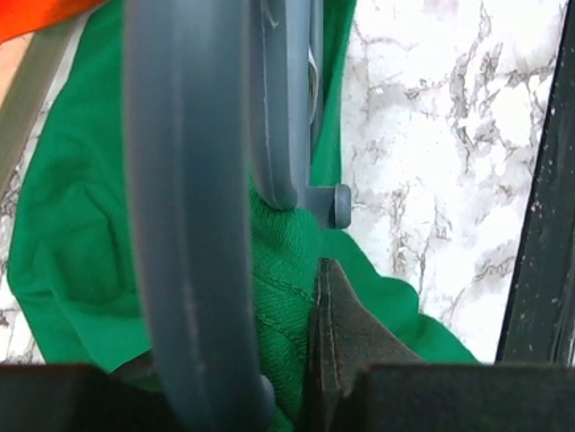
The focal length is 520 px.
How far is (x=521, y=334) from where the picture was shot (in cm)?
41.8

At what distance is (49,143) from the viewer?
0.375 meters

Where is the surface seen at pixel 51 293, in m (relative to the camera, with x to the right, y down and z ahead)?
(-0.163, 0.053, 0.368)

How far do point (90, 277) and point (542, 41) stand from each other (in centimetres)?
43.2

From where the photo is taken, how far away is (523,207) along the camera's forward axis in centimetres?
43.3

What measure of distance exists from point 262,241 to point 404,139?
34.6 cm

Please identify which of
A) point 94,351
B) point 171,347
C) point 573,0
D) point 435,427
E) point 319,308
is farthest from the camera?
point 573,0

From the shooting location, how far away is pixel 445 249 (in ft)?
1.378

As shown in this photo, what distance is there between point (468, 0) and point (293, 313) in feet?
1.453

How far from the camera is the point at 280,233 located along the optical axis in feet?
0.348

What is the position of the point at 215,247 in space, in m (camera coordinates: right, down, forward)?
(-0.007, 0.003, 0.048)

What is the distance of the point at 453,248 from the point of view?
0.421 metres

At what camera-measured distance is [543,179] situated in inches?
17.31

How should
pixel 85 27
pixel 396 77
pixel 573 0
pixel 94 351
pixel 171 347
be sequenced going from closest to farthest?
pixel 171 347 → pixel 94 351 → pixel 85 27 → pixel 396 77 → pixel 573 0

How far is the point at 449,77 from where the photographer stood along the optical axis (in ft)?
1.448

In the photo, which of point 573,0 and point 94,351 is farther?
point 573,0

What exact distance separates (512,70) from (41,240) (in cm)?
40.8

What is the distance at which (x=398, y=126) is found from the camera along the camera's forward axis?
429 mm

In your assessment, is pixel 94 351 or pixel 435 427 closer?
pixel 435 427

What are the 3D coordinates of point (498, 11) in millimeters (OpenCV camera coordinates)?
(192, -186, 457)

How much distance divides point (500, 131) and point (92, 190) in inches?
13.21

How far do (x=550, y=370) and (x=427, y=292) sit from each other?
1.299 feet

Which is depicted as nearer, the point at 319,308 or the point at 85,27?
the point at 319,308
